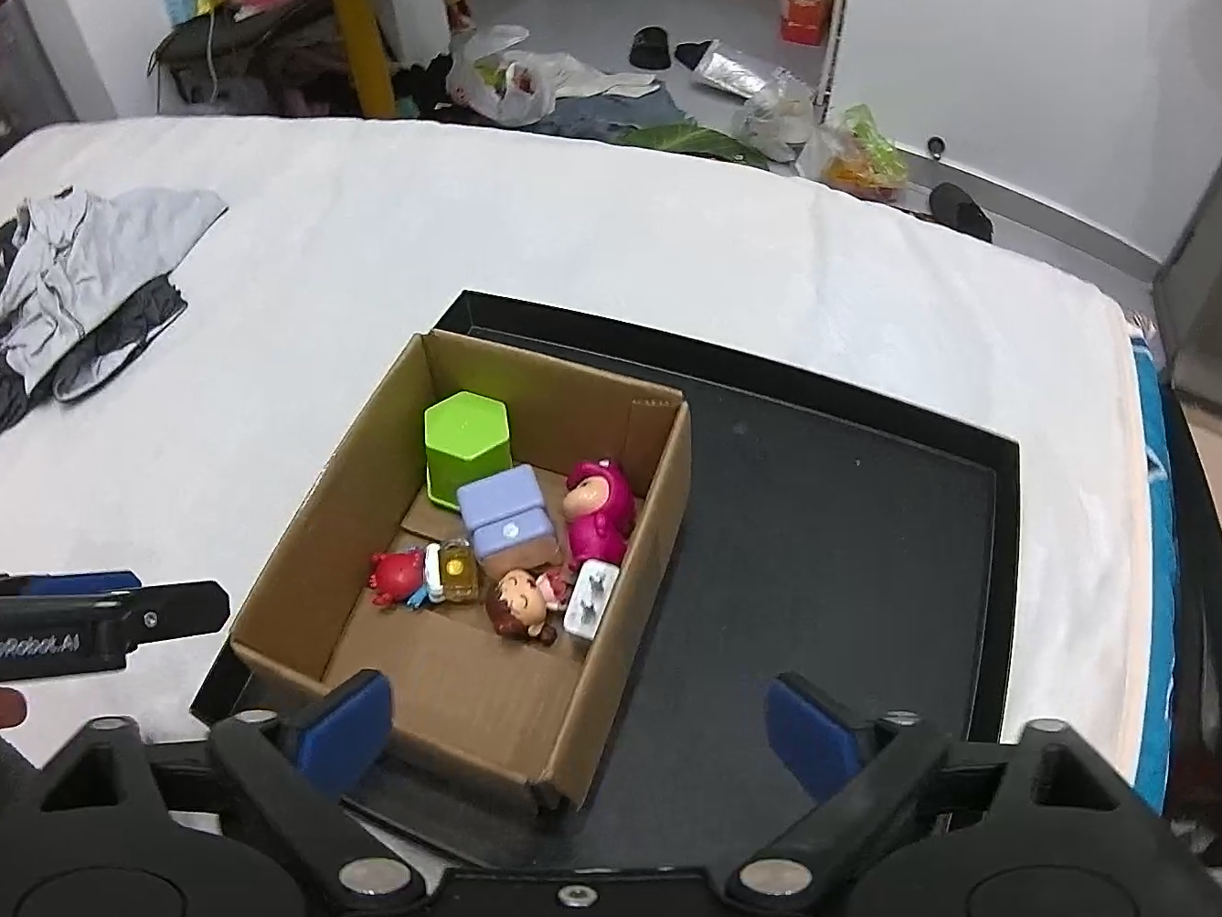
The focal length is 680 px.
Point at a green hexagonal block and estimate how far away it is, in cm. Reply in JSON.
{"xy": [467, 440], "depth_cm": 36.1}
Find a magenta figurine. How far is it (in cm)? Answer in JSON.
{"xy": [600, 508], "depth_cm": 36.5}
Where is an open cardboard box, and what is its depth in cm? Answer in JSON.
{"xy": [632, 609], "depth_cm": 30.4}
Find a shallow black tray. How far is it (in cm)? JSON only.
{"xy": [833, 554], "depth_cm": 39.0}
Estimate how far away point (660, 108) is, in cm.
142.1
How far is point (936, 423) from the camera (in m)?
0.40
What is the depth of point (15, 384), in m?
0.51
